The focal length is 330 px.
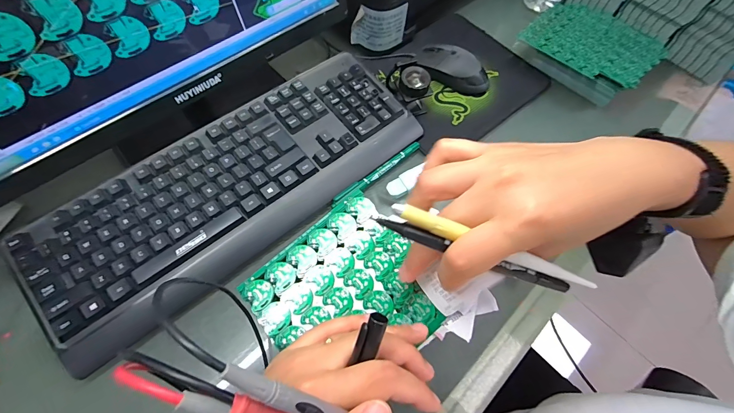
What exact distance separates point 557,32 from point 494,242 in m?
0.46

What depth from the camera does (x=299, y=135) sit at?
1.300 feet

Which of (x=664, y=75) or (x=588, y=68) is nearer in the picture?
(x=588, y=68)

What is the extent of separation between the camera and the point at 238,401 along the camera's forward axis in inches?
5.33

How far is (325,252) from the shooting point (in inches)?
10.32

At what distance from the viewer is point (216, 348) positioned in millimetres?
307

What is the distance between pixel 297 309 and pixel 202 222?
0.535 ft

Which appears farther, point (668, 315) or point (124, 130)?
point (668, 315)

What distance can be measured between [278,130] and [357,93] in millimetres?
112

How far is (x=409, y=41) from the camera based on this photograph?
519 millimetres

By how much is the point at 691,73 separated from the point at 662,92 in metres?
0.06

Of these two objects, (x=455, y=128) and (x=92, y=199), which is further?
(x=455, y=128)

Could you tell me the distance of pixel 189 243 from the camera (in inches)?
12.97

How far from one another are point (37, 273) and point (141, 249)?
3.36 inches

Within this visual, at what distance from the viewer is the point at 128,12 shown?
0.29 m

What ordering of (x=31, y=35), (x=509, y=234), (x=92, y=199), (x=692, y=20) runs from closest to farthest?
(x=509, y=234)
(x=31, y=35)
(x=92, y=199)
(x=692, y=20)

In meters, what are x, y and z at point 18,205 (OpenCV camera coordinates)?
(-0.382, -0.001, 0.363)

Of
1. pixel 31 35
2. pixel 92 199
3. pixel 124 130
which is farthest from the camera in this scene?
pixel 124 130

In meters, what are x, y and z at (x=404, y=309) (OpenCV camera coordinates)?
(0.027, 0.076, 0.243)

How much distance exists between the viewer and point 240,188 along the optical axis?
358 millimetres

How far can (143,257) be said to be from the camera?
1.061 ft

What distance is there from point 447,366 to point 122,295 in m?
0.32

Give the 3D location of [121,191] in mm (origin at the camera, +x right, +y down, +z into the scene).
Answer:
(-254, -16, 343)
